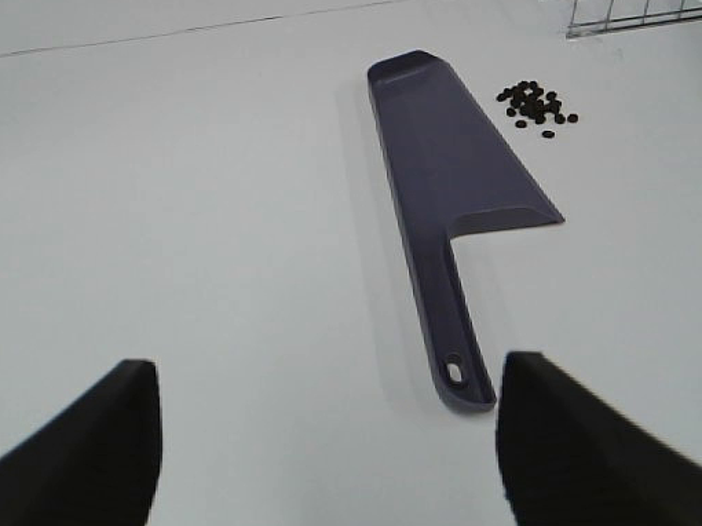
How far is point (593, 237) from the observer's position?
478 millimetres

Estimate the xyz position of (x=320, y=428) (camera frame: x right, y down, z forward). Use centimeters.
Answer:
(-1.8, 9.5, 39.5)

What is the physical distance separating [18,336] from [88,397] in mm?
387

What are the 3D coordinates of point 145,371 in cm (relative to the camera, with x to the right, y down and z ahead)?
(-3.3, 1.7, 11.1)

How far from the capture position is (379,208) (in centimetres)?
50.2

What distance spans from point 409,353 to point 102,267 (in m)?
0.22

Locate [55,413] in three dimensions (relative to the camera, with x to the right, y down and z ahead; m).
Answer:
(-0.176, 0.090, 0.408)

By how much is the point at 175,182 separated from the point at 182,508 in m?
0.25

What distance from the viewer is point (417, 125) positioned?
1.821ft

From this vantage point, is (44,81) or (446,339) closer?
(446,339)

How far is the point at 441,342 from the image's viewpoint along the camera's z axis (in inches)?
16.70

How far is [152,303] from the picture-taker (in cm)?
45.5

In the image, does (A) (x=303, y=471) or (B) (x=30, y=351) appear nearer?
(A) (x=303, y=471)

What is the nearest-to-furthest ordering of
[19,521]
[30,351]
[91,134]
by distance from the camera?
[19,521] → [30,351] → [91,134]

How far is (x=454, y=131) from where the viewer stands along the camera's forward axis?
1.801ft

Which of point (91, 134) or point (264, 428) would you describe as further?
point (91, 134)

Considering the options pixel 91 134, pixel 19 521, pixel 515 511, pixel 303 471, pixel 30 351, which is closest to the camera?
pixel 19 521

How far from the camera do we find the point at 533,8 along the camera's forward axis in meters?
0.65

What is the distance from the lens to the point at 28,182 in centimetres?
53.2

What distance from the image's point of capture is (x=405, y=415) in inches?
15.68

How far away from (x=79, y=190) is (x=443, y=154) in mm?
287

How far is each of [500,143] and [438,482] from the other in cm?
27.8

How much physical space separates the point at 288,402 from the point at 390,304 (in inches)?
3.67
